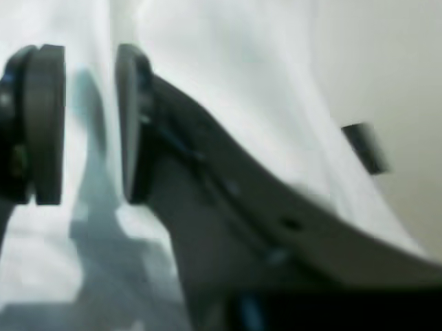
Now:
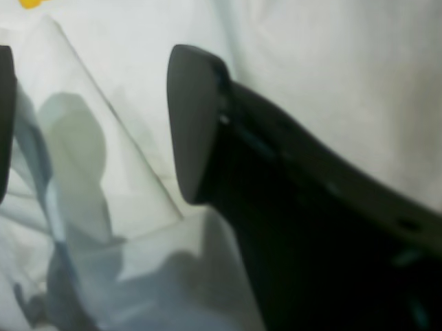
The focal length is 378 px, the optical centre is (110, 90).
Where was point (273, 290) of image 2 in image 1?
on the gripper
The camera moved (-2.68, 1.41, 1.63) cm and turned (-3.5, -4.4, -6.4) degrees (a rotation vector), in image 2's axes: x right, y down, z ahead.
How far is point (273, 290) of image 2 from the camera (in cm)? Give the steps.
Match in image 1: it moves with the camera, so can't triangulate
Depth ≈ 7.3 cm
